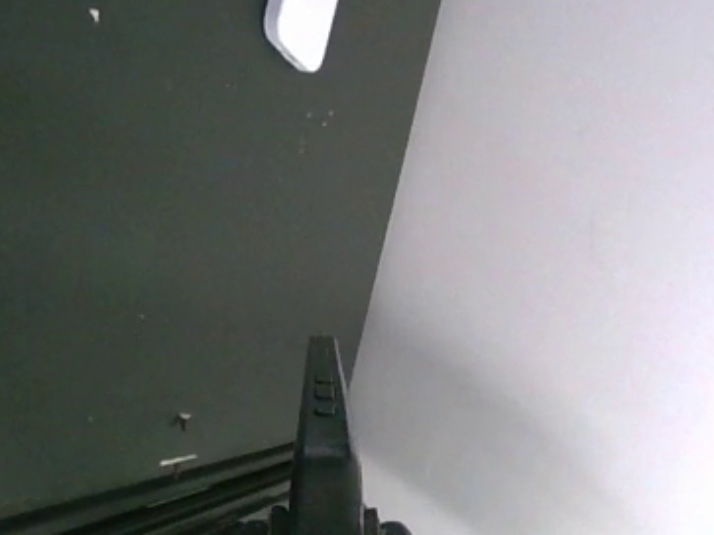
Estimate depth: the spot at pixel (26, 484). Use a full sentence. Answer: The spot at pixel (26, 484) is at a depth of 35.2 centimetres.
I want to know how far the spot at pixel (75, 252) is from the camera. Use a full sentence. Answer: Looking through the camera, the spot at pixel (75, 252) is about 35.2 centimetres away.
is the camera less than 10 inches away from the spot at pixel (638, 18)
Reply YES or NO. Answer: NO
